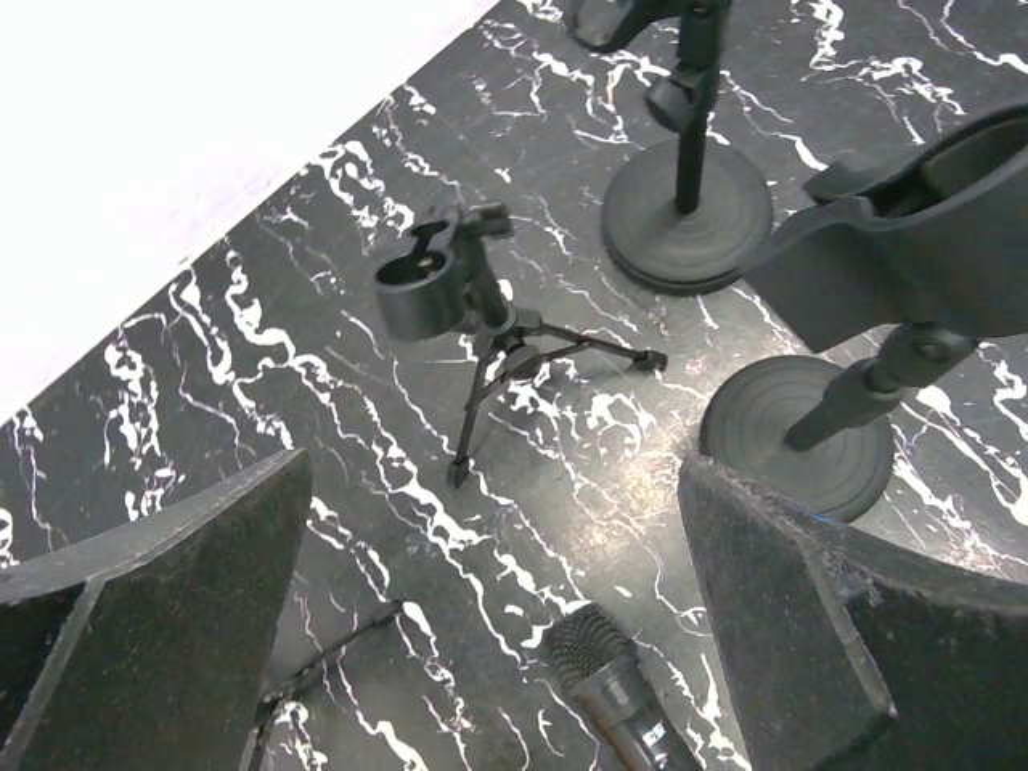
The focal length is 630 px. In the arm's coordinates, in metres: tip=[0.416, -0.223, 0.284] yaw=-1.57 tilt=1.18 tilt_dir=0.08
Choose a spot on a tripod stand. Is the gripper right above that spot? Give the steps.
Tripod stand: pixel (482, 346)
Spot straight below the gripper: (576, 543)
Offset right in the picture ≈ -0.042 m
Offset up in the picture ≈ 0.099 m
Picture right, in the arm's axes = (cos(yaw), sin(yaw)) = (cos(-1.57), sin(-1.57)) = (0.001, -1.000)
Picture up, in the arm's axes = (-sin(yaw), cos(yaw)) = (1.000, 0.001)
Move = offset right * picture right + offset up * picture up = -0.042 * (0.001, -1.000) + 0.099 * (1.000, 0.001) = (0.099, 0.042) m
Goal = tip + move = (0.416, -0.223) + (0.099, 0.042) = (0.515, -0.181) m
Length of the move = sqrt(0.099^2 + 0.042^2) = 0.108 m
Lined up (within 0.02 m)? 0.108 >= 0.02, so no
